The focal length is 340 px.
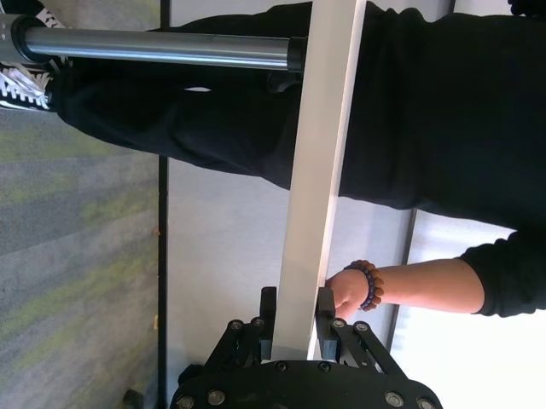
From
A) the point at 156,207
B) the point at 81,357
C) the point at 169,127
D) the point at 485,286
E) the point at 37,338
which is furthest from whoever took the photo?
the point at 156,207

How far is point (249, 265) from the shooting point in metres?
1.361

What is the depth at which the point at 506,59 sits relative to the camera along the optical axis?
1.630 ft

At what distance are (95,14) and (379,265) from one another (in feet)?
4.015

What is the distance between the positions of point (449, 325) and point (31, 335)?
1.307 meters

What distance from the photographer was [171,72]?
727 millimetres

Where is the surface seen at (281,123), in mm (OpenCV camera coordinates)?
(17, -153, 619)

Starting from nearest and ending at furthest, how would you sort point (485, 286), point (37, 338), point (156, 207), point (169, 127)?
point (485, 286) < point (169, 127) < point (37, 338) < point (156, 207)

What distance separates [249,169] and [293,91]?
182 mm

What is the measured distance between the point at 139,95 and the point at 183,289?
3.187ft

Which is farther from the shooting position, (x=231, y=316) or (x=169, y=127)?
(x=231, y=316)

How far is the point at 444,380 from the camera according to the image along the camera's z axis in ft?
3.937

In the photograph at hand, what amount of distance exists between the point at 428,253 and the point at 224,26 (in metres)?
0.943

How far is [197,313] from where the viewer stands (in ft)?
4.863

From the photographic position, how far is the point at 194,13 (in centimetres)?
124.5

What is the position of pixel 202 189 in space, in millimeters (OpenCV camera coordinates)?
(-284, -68, 1360)

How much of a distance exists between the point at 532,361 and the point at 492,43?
3.600 ft

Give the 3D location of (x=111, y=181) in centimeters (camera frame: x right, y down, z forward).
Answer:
(-54.8, -8.3, 113.5)

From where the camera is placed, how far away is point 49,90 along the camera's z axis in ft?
2.577

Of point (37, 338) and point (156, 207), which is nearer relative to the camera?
point (37, 338)

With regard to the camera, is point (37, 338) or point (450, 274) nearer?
point (450, 274)

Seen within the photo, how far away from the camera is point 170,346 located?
1.567 m

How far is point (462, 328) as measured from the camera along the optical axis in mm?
1152
